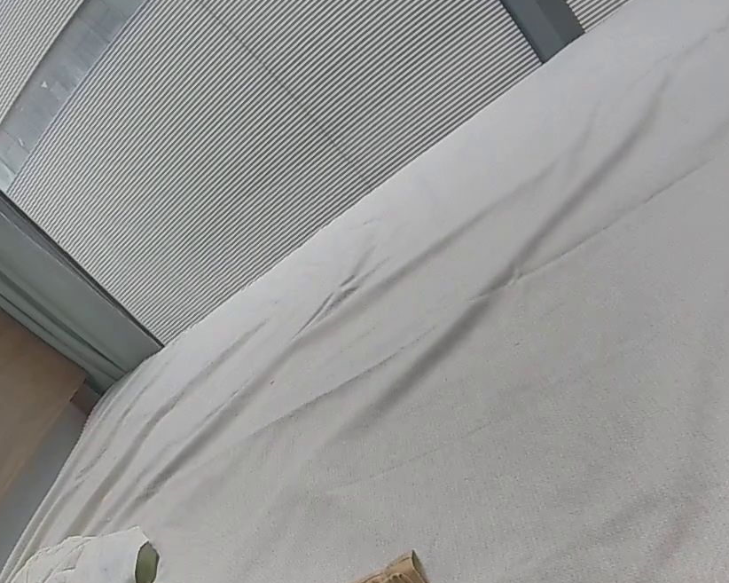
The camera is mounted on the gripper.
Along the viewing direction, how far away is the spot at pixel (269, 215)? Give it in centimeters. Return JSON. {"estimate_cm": 124.5}
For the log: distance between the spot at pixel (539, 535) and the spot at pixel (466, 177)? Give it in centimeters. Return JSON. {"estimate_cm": 60.4}
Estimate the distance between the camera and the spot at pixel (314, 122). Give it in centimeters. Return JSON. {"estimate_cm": 117.3}
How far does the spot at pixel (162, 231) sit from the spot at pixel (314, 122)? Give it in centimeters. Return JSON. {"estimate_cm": 51.4}
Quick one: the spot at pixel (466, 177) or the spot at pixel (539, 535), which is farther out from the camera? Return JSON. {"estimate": "spot at pixel (466, 177)"}
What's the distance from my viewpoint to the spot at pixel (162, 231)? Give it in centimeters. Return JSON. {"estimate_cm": 123.8}
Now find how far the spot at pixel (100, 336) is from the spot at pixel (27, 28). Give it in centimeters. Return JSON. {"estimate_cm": 93.5}
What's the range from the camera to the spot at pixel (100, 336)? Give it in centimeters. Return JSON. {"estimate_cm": 120.9}
